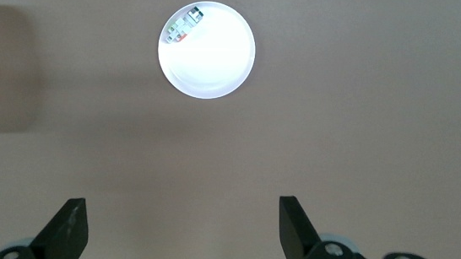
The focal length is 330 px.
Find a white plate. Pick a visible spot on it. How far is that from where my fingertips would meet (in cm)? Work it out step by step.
Where the fingertips would meet: pixel (183, 203), depth: about 16.4 cm
White plate: pixel (207, 64), depth: about 64.0 cm
Forward = object depth - fingertip depth = 64.0 - 16.4 = 47.6 cm
Right of the fingertips: about 1.6 cm
Down from the fingertips: about -9.9 cm
Straight-line distance = sqrt(forward^2 + right^2 + down^2) = sqrt(47.6^2 + 1.6^2 + (-9.9)^2) = 48.6 cm
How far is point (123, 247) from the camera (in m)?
0.703
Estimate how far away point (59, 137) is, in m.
0.670
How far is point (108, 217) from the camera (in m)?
0.693
